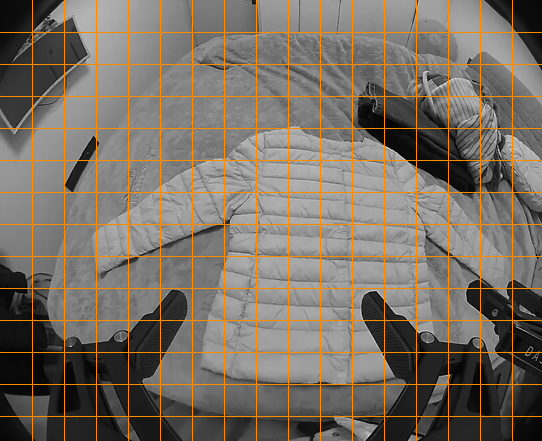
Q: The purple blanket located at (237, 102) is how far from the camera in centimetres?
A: Approx. 57.9 cm
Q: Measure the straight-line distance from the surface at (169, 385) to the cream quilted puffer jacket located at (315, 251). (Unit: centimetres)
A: Approx. 36.1 cm
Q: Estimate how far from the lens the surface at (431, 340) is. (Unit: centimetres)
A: Approx. 5.8 cm
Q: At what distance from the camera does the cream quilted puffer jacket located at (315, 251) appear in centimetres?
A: Approx. 35.0 cm
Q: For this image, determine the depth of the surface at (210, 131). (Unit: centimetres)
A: Approx. 51.3 cm
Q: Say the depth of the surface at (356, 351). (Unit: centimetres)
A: Approx. 27.2 cm
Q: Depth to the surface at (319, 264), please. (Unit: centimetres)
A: Approx. 34.1 cm
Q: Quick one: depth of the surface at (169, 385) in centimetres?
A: Approx. 25.9 cm
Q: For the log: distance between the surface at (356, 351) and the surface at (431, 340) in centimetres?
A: Approx. 26.9 cm
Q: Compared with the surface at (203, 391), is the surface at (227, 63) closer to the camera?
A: Nope
